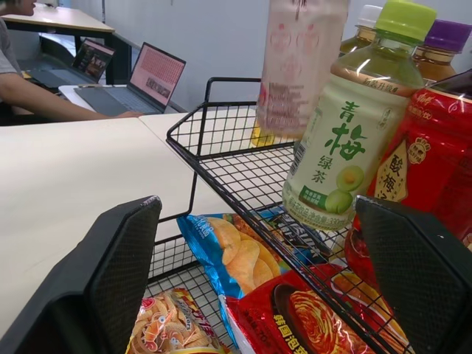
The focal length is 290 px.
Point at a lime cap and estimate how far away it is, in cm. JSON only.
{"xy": [403, 18], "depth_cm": 15.7}
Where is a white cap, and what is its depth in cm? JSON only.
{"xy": [369, 12], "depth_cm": 23.6}
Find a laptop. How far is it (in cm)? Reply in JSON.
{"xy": [158, 70], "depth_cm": 115.4}
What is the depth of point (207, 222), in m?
0.303
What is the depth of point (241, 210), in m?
0.177
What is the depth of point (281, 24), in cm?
19.1
